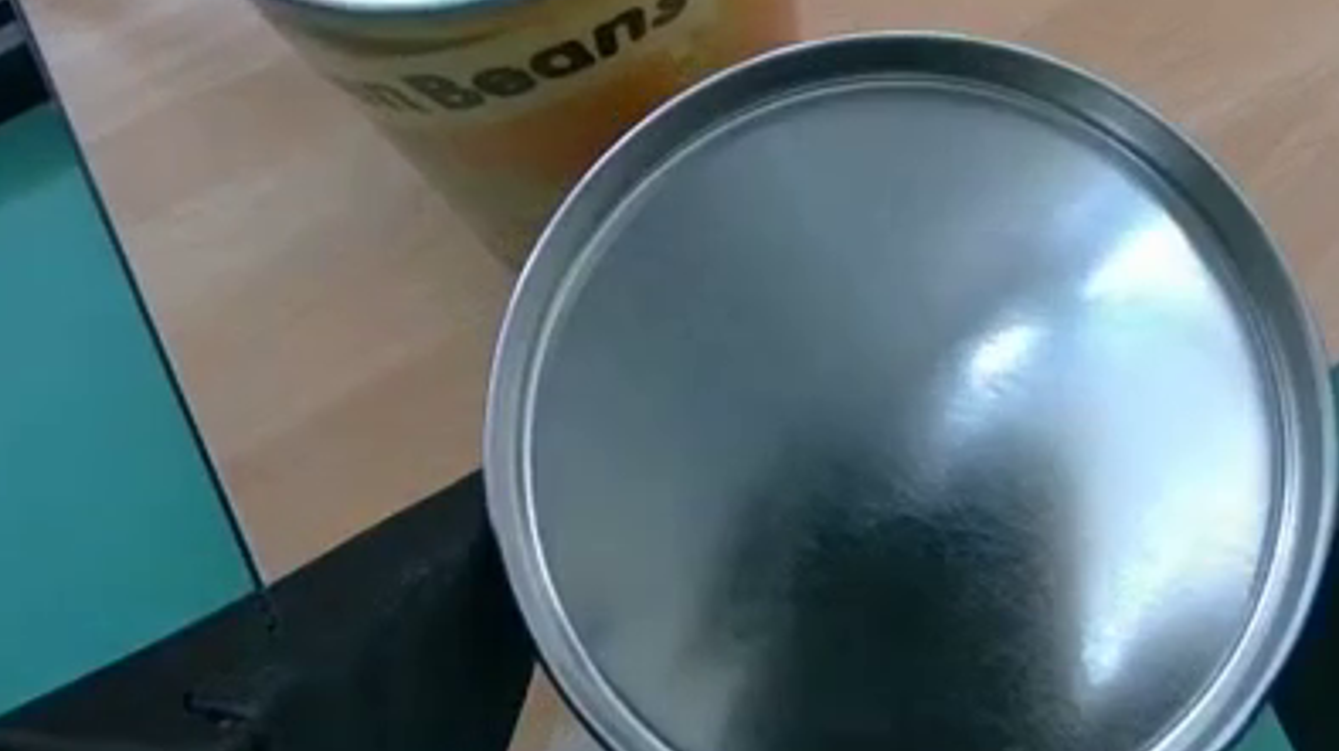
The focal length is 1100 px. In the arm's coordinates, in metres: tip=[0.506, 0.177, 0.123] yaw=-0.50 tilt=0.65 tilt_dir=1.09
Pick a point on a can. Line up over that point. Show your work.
Can: at (909, 450)
Where the gripper would land: (893, 501)
Error right in the picture ≈ -0.001 m
Error up in the picture ≈ 0.000 m
Picture right, in the arm's axes = (cos(yaw), sin(yaw)) = (cos(-0.50), sin(-0.50)) = (0.878, -0.479)
Picture up, in the arm's axes = (-sin(yaw), cos(yaw)) = (0.479, 0.878)
Move = error right · picture right + error up · picture up = -0.001 · (0.878, -0.479) + 0.000 · (0.479, 0.878) = (-0.001, 0.000) m
Target = tip + move = (0.506, 0.177) + (-0.001, 0.000) = (0.505, 0.177) m
Length of the move = √((-0.001)² + 0.000²) = 0.001 m
Already lined up (within 0.02 m)? 0.001 < 0.02, so yes
